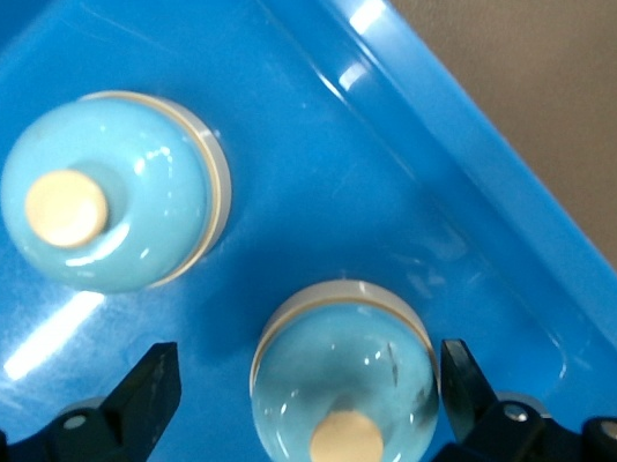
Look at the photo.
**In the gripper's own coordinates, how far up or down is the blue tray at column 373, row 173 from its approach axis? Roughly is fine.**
Up 6cm

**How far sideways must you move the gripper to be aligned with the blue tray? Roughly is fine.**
Right 2cm

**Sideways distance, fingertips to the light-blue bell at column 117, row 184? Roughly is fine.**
Left 5cm

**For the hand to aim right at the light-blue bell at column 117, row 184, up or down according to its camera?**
Up

